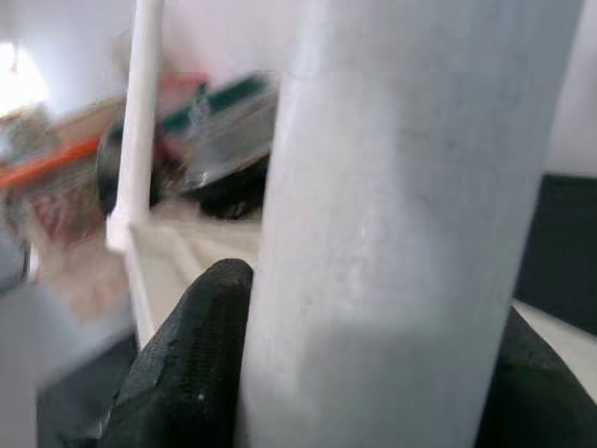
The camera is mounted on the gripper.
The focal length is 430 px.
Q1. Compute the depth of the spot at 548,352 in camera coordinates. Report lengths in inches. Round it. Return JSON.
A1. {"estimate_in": 3}

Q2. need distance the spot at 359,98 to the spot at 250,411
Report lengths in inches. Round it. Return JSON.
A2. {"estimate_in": 2}

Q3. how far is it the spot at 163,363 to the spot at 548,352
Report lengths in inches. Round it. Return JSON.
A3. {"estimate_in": 2}

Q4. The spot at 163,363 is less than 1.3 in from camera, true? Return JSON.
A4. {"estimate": false}

